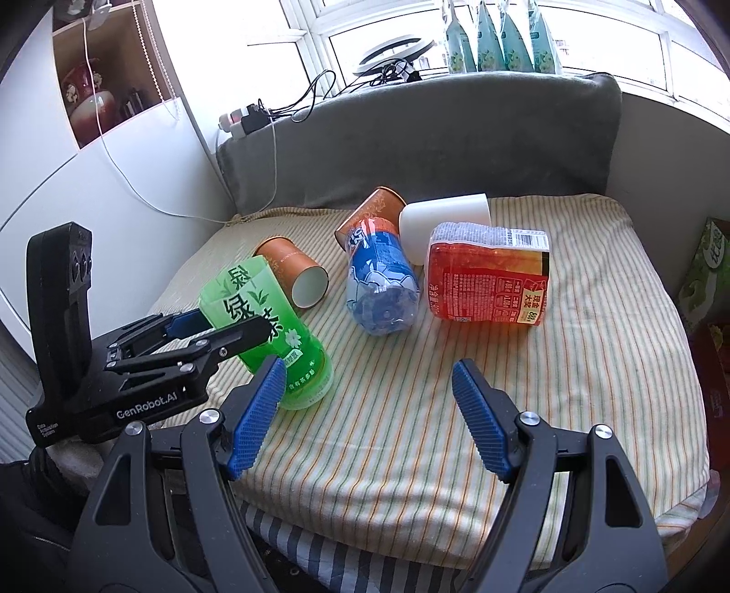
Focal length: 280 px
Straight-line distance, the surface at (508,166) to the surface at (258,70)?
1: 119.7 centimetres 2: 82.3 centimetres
2
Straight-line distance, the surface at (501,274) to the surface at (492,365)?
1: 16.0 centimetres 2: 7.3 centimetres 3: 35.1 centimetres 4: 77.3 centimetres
2
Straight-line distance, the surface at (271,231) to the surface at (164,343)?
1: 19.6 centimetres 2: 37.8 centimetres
2
